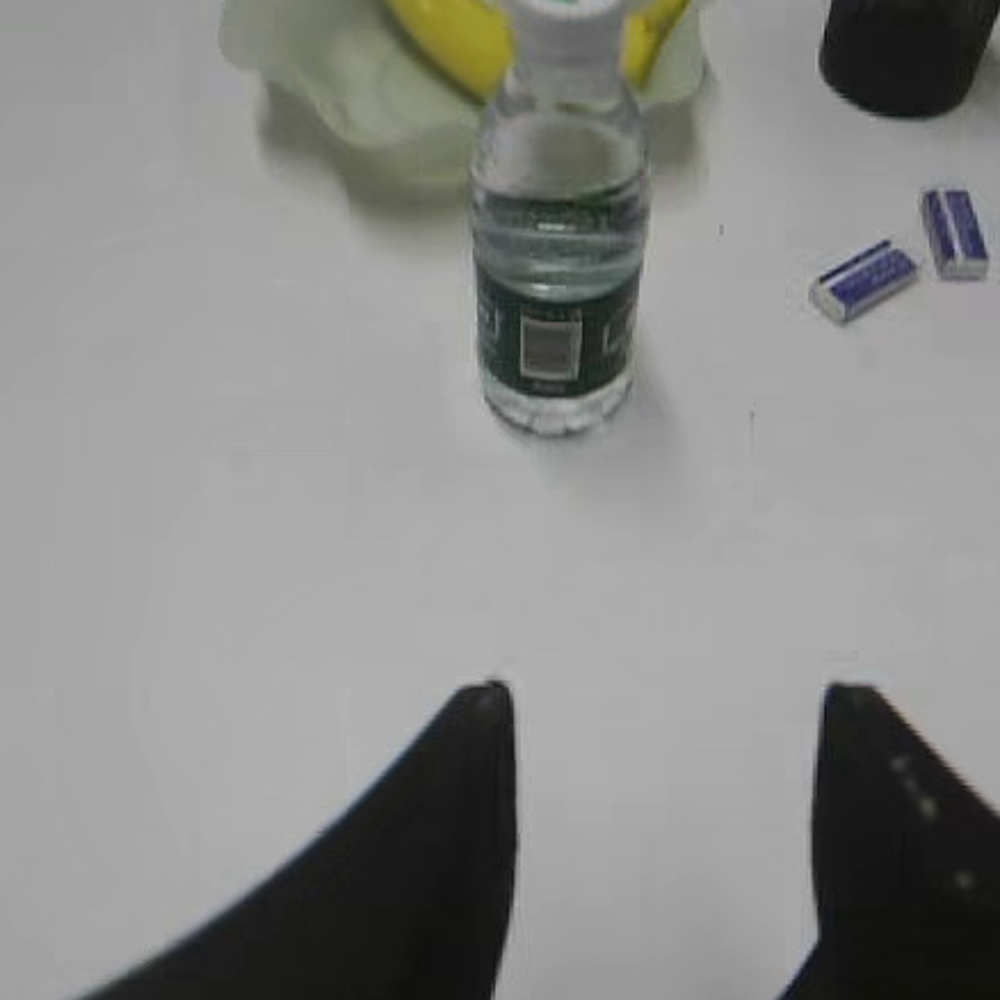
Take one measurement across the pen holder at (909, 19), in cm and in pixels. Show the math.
True size ≈ 7.7 cm
Edges: (825, 36), (989, 36)
Size in pixels = 989 - 825 = 164 px
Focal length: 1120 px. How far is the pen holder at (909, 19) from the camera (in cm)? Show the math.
Distance = focal length × true size / size in pixels = 1120 × 7.7 / 164 = 52.6 cm
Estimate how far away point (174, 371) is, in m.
0.427
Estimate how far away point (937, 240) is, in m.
0.495
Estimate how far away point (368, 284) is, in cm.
46.1
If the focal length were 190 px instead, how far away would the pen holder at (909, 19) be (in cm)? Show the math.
Distance = focal length × true size / size in pixels = 190 × 7.7 / 164 = 8.9 cm
